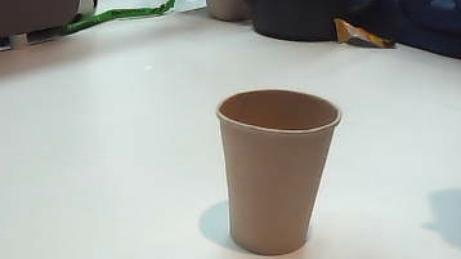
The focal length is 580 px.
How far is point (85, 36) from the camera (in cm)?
86.6
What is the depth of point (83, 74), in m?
0.72
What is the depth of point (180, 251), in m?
0.39
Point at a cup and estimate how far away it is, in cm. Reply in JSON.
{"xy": [268, 193], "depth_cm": 36.1}
